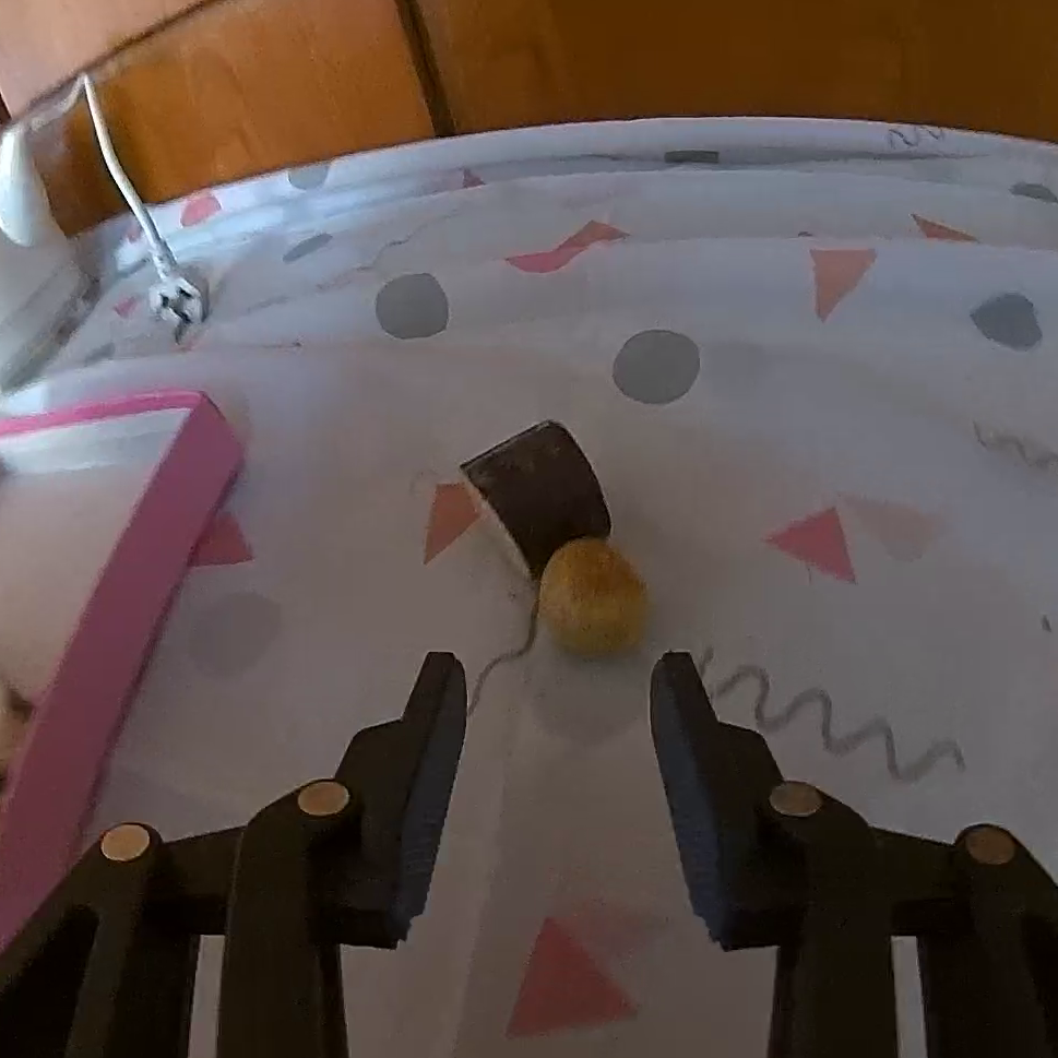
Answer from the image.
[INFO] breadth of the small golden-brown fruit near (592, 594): 2.4 cm
